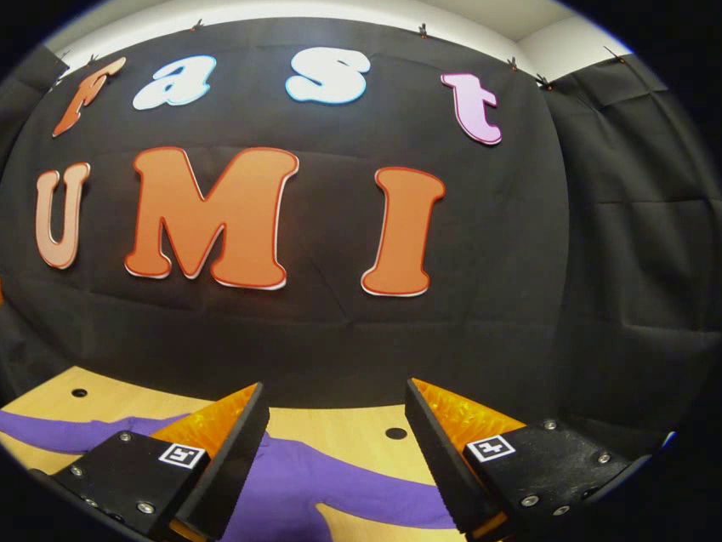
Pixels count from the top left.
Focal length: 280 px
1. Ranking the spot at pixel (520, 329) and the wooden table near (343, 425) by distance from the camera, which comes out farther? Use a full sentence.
Between the spot at pixel (520, 329) and the wooden table near (343, 425), the more distant from the lens is the spot at pixel (520, 329).
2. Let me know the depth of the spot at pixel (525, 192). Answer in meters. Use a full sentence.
The range from the camera to the spot at pixel (525, 192) is 0.622 meters.
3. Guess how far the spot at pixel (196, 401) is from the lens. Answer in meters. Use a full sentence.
The distance between the lens and the spot at pixel (196, 401) is 0.569 meters.
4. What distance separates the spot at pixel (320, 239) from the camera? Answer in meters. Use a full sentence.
The spot at pixel (320, 239) has a depth from the camera of 0.531 meters.
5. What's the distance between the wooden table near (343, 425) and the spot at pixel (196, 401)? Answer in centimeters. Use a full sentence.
A string stretched from the wooden table near (343, 425) to the spot at pixel (196, 401) would measure 40.9 centimeters.
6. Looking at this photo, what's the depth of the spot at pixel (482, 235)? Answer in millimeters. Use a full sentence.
The z-distance from the camera to the spot at pixel (482, 235) is 626 millimeters.
